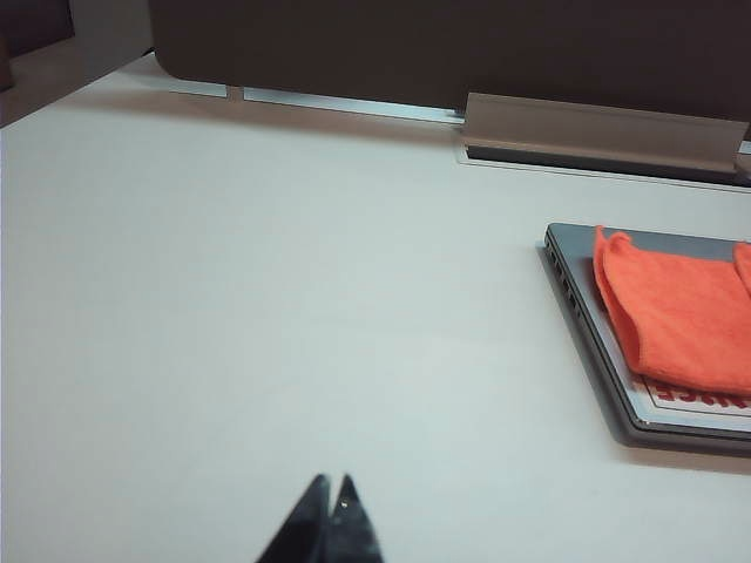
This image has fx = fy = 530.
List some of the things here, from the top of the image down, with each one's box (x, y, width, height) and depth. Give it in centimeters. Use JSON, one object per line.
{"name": "gray laptop", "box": [546, 224, 205, 231], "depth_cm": 28.7}
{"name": "orange cloth", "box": [594, 228, 157, 166], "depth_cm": 34.3}

